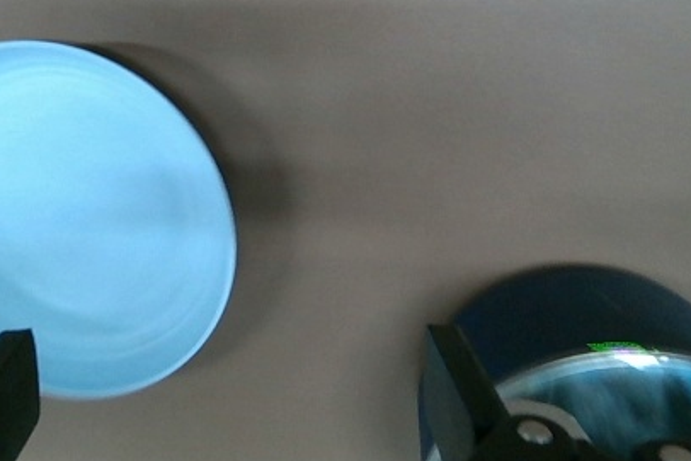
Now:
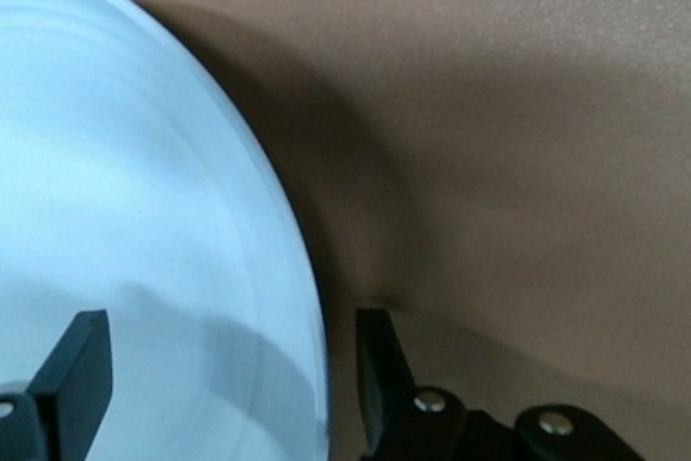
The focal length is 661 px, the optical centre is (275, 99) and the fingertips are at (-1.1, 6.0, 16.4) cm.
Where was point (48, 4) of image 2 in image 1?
[53, 60]
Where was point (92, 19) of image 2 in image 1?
[83, 66]
